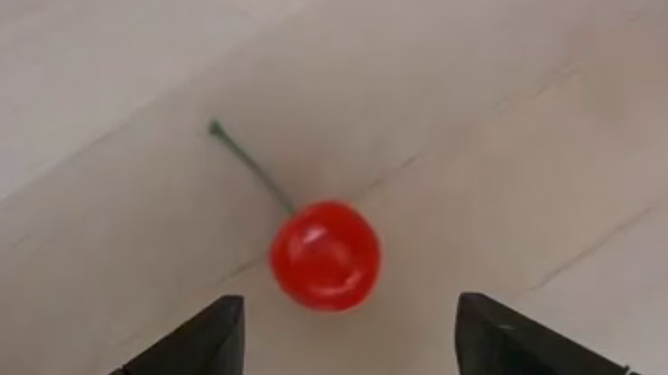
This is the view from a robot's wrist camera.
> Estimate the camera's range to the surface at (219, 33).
around 0.139 metres
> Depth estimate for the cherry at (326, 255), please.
around 0.131 metres
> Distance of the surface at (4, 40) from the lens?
around 0.131 metres
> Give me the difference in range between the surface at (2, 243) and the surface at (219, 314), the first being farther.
around 0.043 metres
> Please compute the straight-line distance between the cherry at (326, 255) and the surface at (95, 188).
around 0.058 metres
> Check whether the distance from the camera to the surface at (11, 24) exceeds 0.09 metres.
yes
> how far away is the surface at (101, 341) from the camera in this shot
around 0.140 metres
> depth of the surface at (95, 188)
around 0.137 metres
